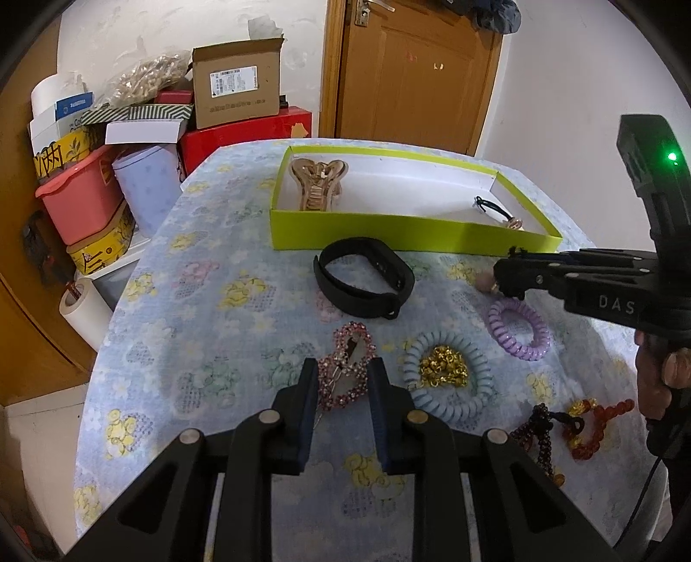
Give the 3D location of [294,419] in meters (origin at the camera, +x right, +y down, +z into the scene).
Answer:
(-0.015, 0.038, 0.075)

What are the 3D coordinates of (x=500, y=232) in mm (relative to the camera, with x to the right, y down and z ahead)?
(132, -54, 188)

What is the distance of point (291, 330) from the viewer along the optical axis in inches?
5.77

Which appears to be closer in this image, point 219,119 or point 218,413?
point 218,413

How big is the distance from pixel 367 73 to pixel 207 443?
3.519 feet

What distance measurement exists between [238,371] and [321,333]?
1.98 inches

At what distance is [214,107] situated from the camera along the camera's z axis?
522 millimetres

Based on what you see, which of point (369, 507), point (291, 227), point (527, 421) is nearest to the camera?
point (369, 507)

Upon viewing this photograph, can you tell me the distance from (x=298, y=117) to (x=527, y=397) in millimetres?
834

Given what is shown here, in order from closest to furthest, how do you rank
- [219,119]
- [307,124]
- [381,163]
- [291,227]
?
[291,227] < [381,163] < [219,119] < [307,124]

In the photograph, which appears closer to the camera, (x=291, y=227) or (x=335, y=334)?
(x=335, y=334)

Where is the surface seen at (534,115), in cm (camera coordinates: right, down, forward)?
(95.4, -89.8, 81.2)

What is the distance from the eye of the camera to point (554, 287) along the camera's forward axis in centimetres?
11.3

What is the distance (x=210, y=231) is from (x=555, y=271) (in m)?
0.251

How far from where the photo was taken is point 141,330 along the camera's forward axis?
5.28 inches

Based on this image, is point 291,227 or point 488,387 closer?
point 488,387

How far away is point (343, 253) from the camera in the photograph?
18.7 centimetres

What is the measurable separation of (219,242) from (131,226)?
2.306ft

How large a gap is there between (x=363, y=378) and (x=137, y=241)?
790 mm

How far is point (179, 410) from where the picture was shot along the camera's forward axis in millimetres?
108

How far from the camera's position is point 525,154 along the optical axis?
38.29 inches

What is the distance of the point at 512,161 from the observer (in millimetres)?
1069

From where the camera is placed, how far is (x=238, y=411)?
0.113 m
